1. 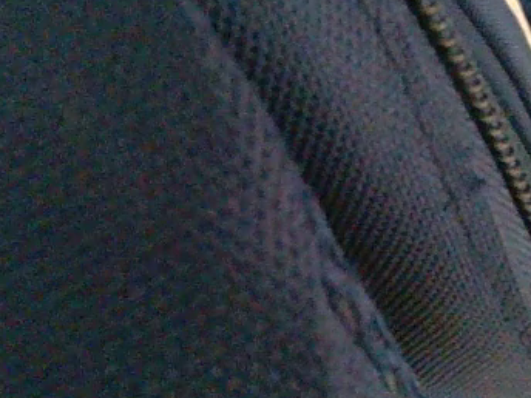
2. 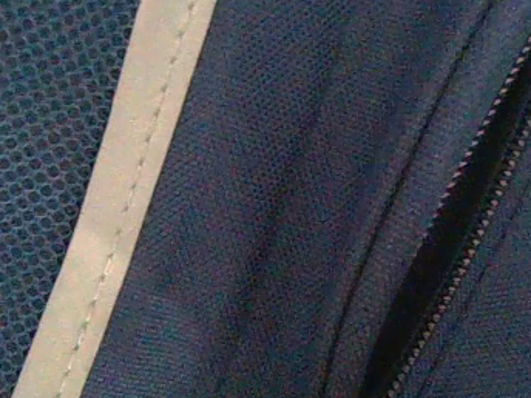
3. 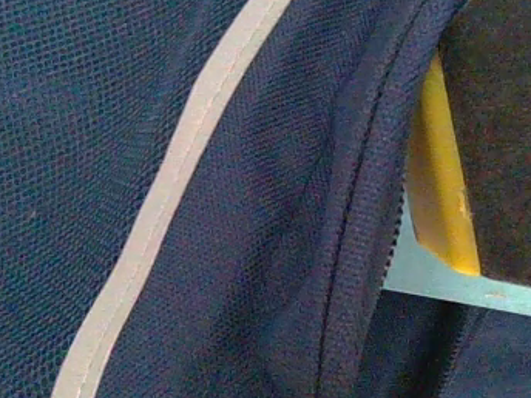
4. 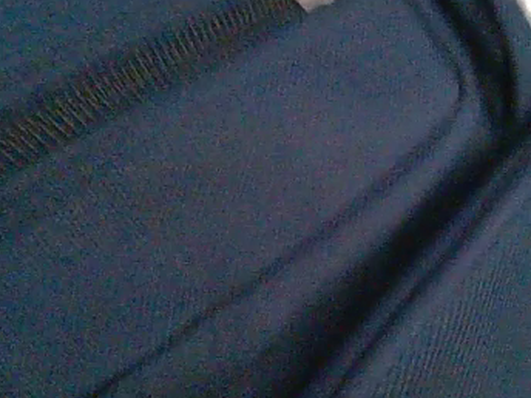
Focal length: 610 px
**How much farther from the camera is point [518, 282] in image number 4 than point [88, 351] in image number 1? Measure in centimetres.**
6.9 centimetres

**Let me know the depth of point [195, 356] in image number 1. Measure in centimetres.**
5.6 centimetres

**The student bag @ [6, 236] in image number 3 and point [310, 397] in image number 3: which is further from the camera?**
the student bag @ [6, 236] in image number 3

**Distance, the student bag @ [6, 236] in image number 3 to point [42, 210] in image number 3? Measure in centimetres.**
1.1 centimetres

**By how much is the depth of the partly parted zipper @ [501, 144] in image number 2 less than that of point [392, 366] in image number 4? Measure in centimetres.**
2.0 centimetres

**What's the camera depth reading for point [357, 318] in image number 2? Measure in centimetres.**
8.1 centimetres

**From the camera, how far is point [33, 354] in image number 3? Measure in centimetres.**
15.0 centimetres

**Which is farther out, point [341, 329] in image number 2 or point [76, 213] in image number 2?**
point [76, 213] in image number 2

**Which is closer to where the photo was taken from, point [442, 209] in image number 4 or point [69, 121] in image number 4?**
point [69, 121] in image number 4

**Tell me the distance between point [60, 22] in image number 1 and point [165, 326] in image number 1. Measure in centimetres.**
3.0 centimetres

